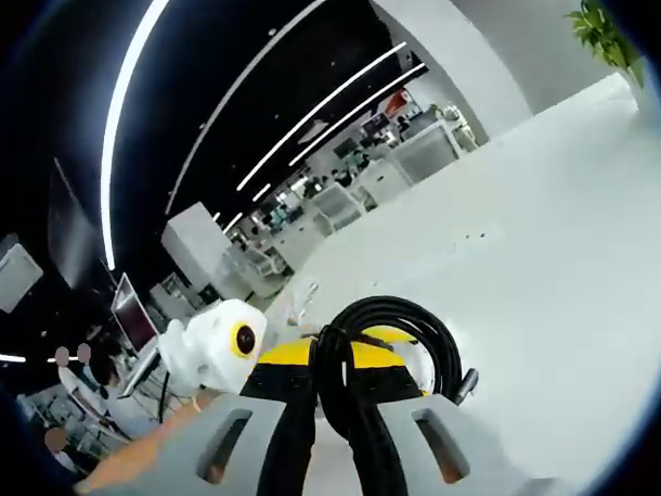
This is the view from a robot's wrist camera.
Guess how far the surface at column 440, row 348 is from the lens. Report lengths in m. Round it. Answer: 0.13 metres
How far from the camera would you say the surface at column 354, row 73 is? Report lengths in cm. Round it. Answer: 355 centimetres
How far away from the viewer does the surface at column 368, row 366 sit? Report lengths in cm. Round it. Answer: 9 centimetres
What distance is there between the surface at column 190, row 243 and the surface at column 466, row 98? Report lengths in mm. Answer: 4989 millimetres
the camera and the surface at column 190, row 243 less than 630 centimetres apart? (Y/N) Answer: Y
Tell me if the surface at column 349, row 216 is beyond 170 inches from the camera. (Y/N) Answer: N
